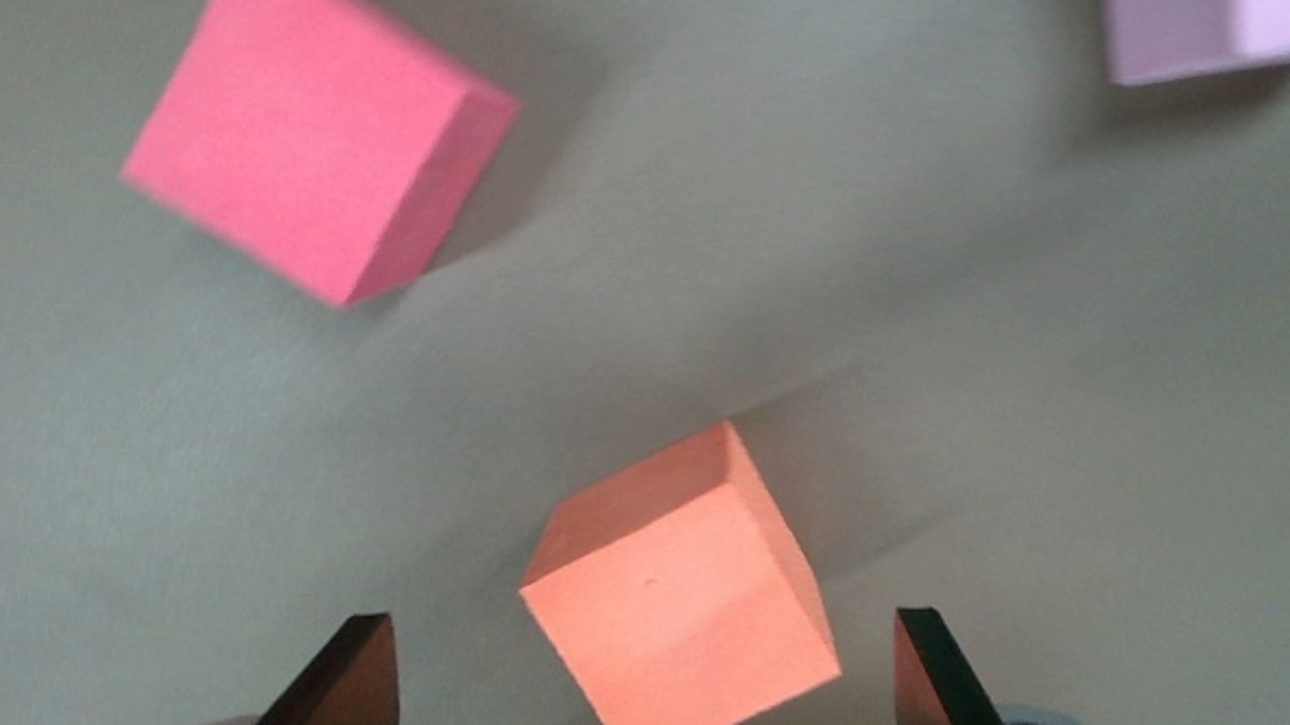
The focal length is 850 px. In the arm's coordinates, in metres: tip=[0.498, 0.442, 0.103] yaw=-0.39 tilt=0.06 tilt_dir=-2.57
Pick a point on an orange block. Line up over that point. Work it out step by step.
Orange block: pixel (669, 586)
Going straight down, the gripper lands at: (661, 527)
Offset right in the image: about 0.001 m
Offset up in the image: about -0.015 m
Image right, in the arm's axes = (cos(yaw), sin(yaw)) = (cos(-0.39), sin(-0.39)) = (0.925, -0.380)
Image up, in the arm's axes = (-sin(yaw), cos(yaw)) = (0.380, 0.925)
Move = offset right * image right + offset up * image up = 0.001 * (0.925, -0.380) + (-0.015) * (0.380, 0.925) = (-0.005, -0.014) m
Target = tip + move = (0.498, 0.442) + (-0.005, -0.014) = (0.493, 0.428) m
Length of the move = sqrt((-0.005)^2 + (-0.014)^2) = 0.015 m
Lined up before moving (within 0.02 m)? 0.015 < 0.02, so yes
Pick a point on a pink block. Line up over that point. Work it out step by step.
Pink block: pixel (315, 136)
Going straight down, the gripper lands at: (661, 527)
Offset right in the image: about -0.079 m
Offset up in the image: about 0.096 m
Image right, in the arm's axes = (cos(yaw), sin(yaw)) = (cos(-0.39), sin(-0.39)) = (0.925, -0.380)
Image up, in the arm's axes = (-sin(yaw), cos(yaw)) = (0.380, 0.925)
Move = offset right * image right + offset up * image up = -0.079 * (0.925, -0.380) + 0.096 * (0.380, 0.925) = (-0.037, 0.119) m
Target = tip + move = (0.498, 0.442) + (-0.037, 0.119) = (0.461, 0.561) m
Length of the move = sqrt((-0.037)^2 + 0.119^2) = 0.125 m
Lined up before moving (within 0.02 m)? 0.125 >= 0.02, so no
